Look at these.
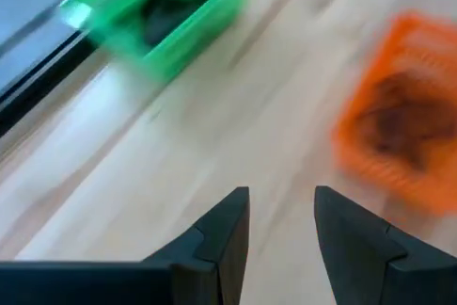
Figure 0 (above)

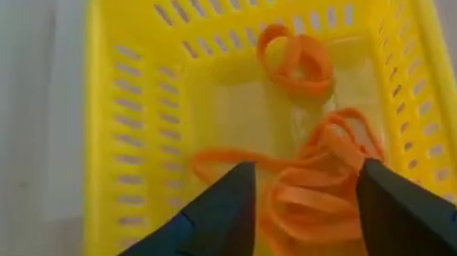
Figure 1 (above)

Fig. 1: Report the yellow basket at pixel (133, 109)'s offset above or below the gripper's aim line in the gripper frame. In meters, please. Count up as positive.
0.004
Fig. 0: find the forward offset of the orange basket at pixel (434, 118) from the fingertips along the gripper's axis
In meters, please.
0.174
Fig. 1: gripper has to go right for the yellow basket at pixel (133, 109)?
No.
